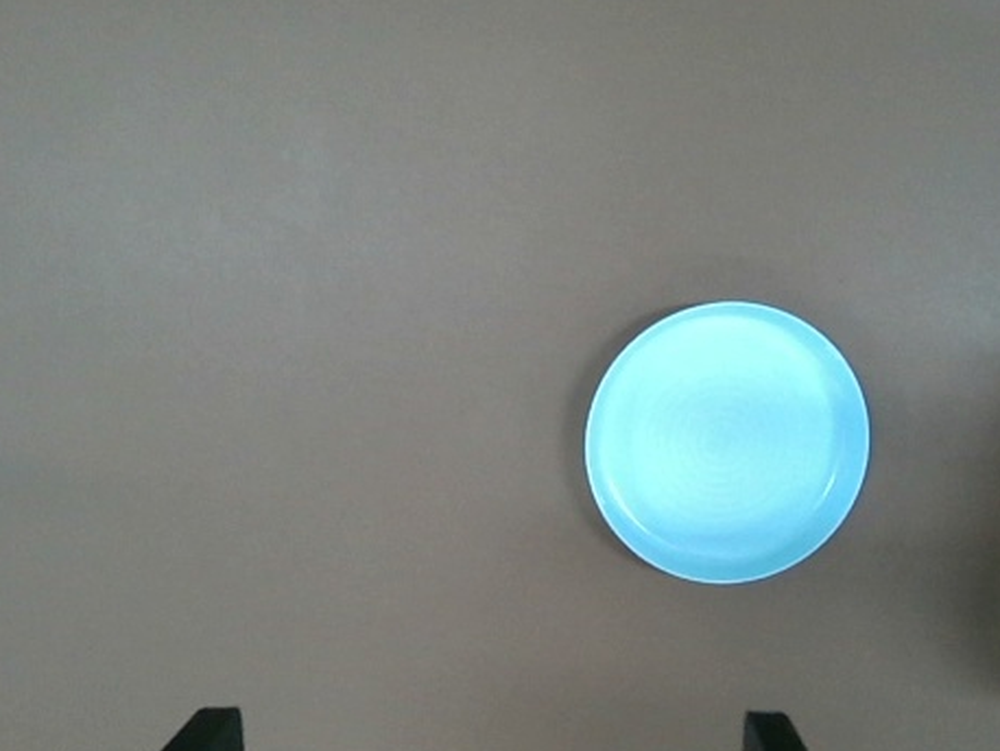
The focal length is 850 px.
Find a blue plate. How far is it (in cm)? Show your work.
Position in the image: (725, 420)
Edges: (586, 442), (867, 442)
Apparent size = 867 - 586 = 281 px
Physical size ≈ 18.4 cm
Depth = focal length * physical size / apparent size = 850 * 18.4 / 281 = 55.7 cm
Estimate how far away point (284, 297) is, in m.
0.551
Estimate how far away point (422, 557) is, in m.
0.577
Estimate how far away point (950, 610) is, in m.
0.586
